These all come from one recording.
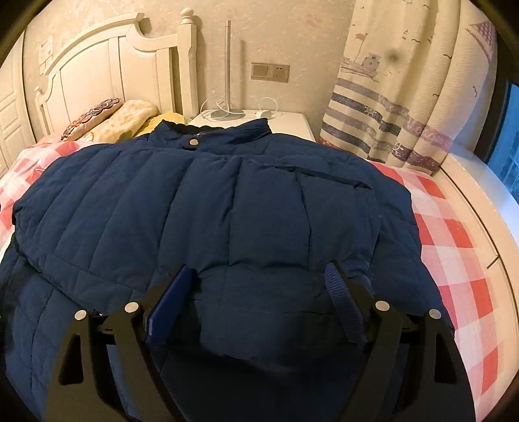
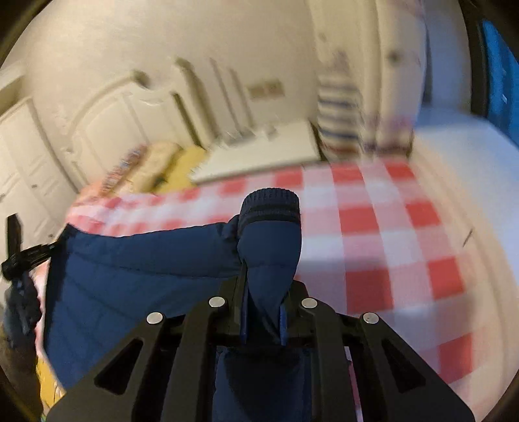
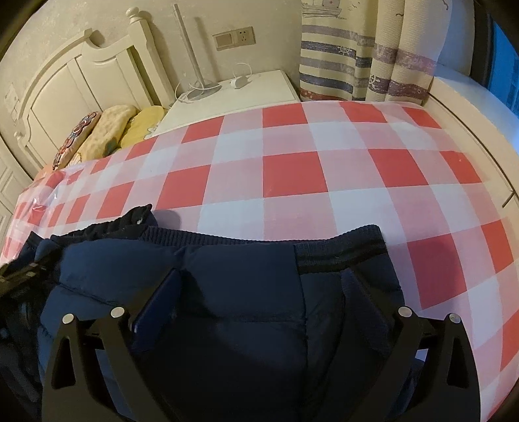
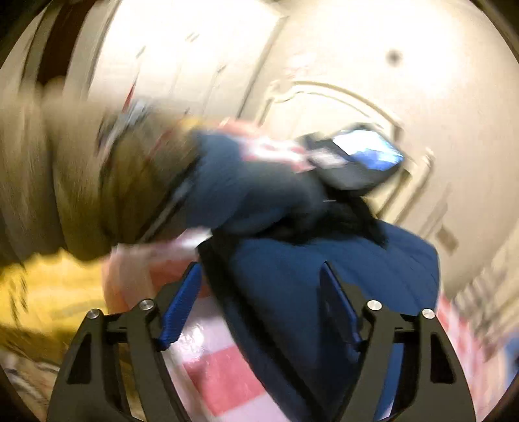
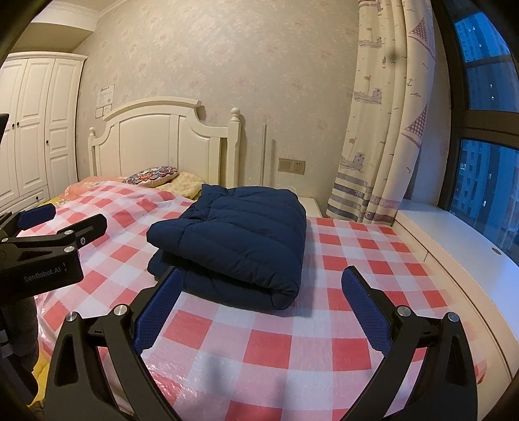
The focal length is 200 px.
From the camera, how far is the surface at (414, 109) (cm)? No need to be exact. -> 43 cm
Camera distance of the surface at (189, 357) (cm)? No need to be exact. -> 19 cm
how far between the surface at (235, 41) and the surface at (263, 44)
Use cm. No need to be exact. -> 19 cm
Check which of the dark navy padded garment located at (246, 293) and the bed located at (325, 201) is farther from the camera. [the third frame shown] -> The bed
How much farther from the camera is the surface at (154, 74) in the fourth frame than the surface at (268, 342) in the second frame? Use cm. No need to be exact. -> 117 cm
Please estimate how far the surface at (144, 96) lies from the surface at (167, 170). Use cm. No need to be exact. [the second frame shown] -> 48 cm
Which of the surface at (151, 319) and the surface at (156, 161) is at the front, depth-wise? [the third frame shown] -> The surface at (151, 319)
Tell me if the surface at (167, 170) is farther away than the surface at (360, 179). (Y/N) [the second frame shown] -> Y
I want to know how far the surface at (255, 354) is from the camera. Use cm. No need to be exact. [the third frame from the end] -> 9 cm
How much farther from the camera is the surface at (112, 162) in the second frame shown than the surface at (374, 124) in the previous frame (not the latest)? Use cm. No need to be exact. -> 17 cm
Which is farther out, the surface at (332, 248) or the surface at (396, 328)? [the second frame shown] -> The surface at (332, 248)
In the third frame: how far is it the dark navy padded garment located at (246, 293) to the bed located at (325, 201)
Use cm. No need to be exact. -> 10 cm
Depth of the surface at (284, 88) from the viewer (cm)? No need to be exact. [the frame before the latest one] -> 154 cm
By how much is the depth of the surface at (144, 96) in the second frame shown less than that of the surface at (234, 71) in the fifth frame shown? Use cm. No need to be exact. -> 21 cm
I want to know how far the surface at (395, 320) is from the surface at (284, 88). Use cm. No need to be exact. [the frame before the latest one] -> 189 cm
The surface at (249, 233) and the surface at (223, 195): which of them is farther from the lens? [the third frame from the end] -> The surface at (223, 195)
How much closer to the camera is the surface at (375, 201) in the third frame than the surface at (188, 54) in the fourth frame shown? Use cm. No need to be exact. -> 113 cm
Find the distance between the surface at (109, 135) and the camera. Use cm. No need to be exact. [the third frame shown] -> 63 cm
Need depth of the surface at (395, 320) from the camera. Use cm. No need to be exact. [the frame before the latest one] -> 6 cm
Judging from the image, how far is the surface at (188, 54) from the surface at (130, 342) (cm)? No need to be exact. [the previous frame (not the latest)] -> 201 cm
